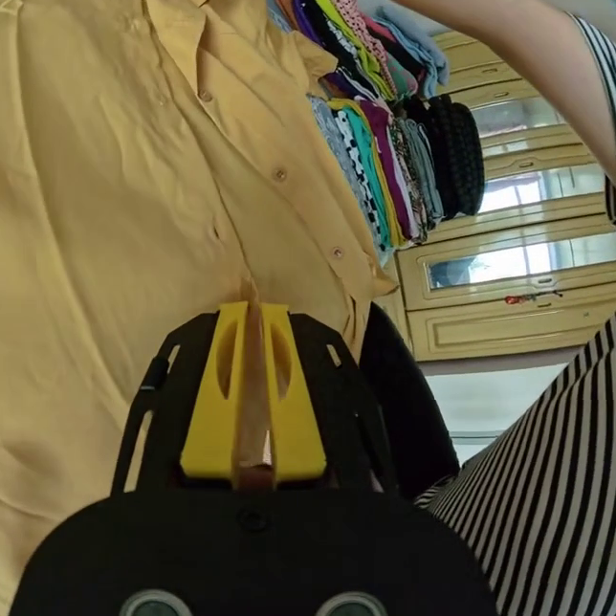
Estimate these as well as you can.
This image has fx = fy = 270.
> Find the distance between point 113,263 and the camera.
approx. 0.130 m
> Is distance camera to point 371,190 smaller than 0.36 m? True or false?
false
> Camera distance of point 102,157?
approx. 0.124 m
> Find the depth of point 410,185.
approx. 0.596 m
